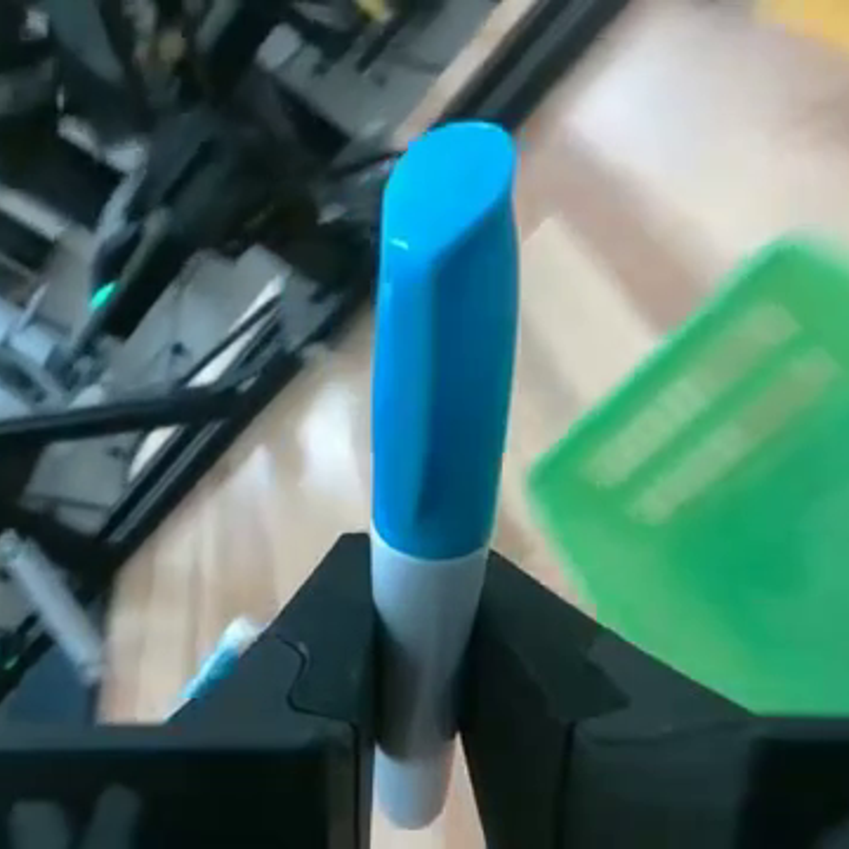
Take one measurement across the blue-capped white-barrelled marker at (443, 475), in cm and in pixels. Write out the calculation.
Real size ~ 1.2 cm
Edge pixels: (371, 471), (499, 479)
Apparent size = sqrt((499 - 371)**2 + (479 - 471)**2) = 128 px
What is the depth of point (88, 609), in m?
0.684
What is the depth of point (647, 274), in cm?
34.6
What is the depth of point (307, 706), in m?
0.060
